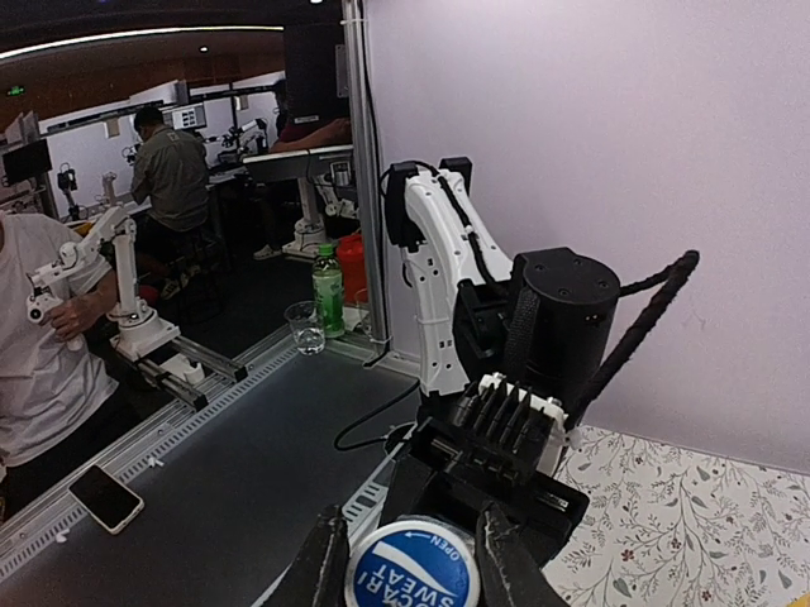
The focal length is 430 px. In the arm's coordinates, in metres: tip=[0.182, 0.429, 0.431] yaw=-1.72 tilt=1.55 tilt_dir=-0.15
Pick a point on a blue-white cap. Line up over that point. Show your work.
Blue-white cap: pixel (411, 563)
Spot straight below the gripper: below the image
Offset right in the image ≈ -0.001 m
Offset up in the image ≈ -0.016 m, after correcting for the viewing angle (in raw pixels, the point is above the landing spot)
Image right, in the arm's axes = (cos(yaw), sin(yaw)) = (cos(-1.72), sin(-1.72)) = (-0.149, -0.989)
Image up, in the arm's axes = (-sin(yaw), cos(yaw)) = (0.989, -0.149)
Move = offset right × image right + offset up × image up = -0.001 × (-0.149, -0.989) + (-0.016) × (0.989, -0.149) = (-0.016, 0.003) m
Target = tip + move = (0.182, 0.429) + (-0.016, 0.003) = (0.166, 0.432) m
Distance to move = √((-0.016)² + 0.003²) = 0.016 m
Lined up to begin with (within 0.02 m)? 0.016 < 0.02, so yes
